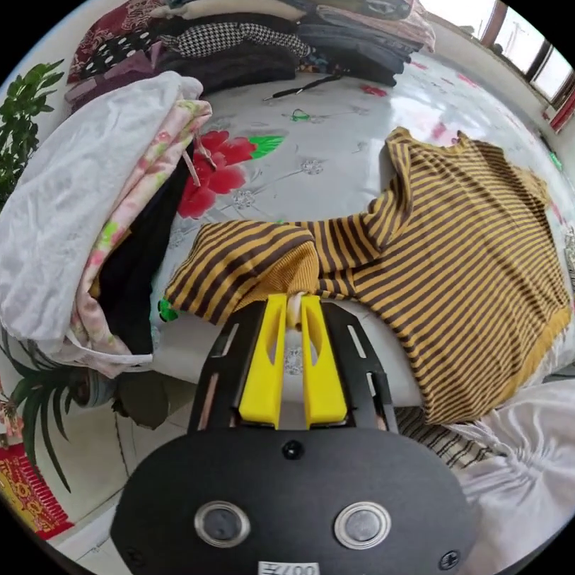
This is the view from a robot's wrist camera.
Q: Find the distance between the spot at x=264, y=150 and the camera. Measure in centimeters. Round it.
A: 37 cm.
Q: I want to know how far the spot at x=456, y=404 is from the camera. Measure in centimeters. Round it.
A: Maybe 25 cm.
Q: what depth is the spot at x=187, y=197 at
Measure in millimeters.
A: I'd estimate 359 mm.
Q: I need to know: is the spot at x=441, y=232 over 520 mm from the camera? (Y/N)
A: N
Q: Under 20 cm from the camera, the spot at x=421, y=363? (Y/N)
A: N
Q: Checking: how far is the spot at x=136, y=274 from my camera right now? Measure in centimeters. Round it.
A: I'd estimate 26 cm.
